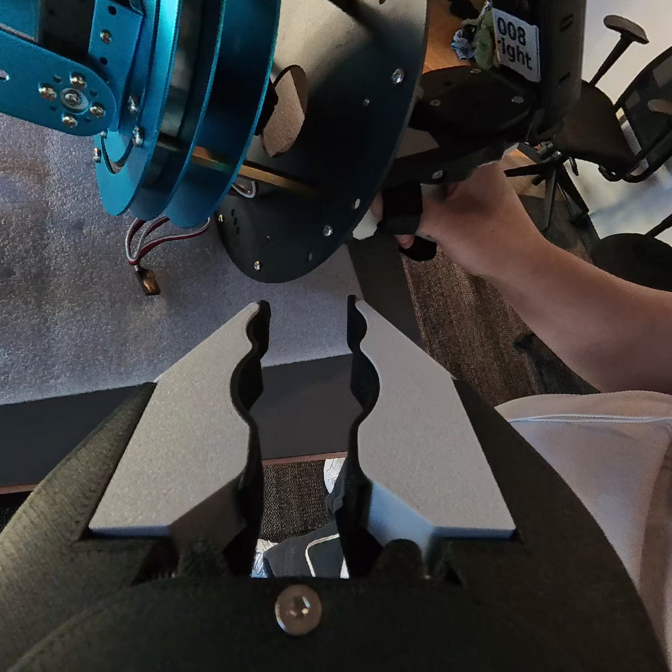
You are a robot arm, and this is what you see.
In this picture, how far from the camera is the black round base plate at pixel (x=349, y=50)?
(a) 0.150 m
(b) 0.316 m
(a)
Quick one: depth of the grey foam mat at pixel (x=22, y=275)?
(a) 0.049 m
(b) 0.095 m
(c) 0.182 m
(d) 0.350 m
(c)
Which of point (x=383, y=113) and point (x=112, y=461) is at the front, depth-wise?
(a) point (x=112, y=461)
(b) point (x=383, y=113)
(a)
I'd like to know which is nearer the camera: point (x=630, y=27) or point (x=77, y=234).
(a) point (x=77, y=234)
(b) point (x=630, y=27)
(a)
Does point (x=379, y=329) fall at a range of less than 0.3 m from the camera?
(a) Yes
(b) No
(a)
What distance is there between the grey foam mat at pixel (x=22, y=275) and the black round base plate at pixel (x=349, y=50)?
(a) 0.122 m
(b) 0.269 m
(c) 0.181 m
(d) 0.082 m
(c)
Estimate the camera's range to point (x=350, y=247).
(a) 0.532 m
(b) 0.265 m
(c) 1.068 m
(b)
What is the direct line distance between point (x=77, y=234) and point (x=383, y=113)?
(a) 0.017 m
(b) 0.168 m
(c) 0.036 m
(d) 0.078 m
(b)
